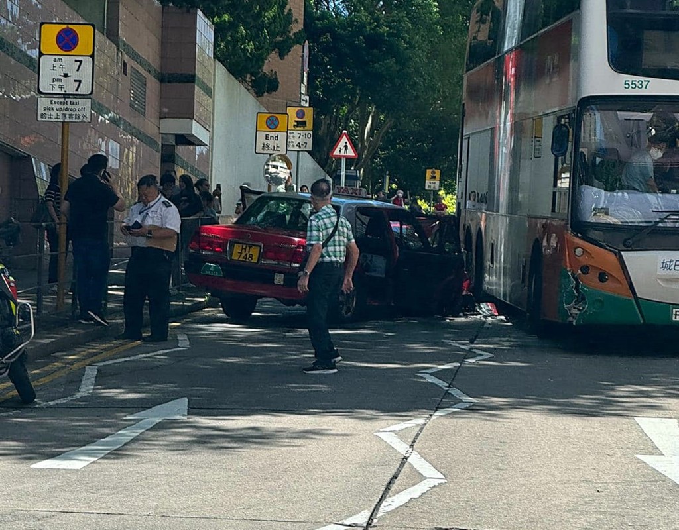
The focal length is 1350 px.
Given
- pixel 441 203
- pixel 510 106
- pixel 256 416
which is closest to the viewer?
pixel 256 416

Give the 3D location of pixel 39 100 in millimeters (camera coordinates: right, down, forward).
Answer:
(-3166, -1739, 14203)

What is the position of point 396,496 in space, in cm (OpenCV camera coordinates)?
(29, 116, 671)

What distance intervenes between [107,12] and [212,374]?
1496cm

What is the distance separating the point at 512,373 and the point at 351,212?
4.76 metres

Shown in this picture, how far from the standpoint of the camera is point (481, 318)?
18.7 metres

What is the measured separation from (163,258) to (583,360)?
440 cm

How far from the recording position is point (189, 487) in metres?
6.86

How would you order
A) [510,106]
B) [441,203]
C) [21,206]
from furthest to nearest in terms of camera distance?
[441,203] → [21,206] → [510,106]

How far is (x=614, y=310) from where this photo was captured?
1372cm

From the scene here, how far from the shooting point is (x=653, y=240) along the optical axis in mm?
13516

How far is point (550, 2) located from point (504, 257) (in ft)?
13.0

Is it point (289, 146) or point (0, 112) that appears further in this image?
point (289, 146)

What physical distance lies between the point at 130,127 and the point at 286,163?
313 cm

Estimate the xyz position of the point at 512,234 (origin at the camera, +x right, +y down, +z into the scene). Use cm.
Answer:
(222, -39, 1722)

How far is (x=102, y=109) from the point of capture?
79.0 ft

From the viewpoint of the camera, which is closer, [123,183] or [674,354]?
[674,354]

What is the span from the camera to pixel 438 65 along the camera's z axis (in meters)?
57.7

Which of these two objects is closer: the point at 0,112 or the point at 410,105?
the point at 0,112

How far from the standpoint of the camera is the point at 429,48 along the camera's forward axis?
5447cm

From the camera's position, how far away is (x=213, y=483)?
6.96m

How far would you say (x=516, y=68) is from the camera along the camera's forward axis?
1712cm

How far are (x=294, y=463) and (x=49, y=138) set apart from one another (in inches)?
588
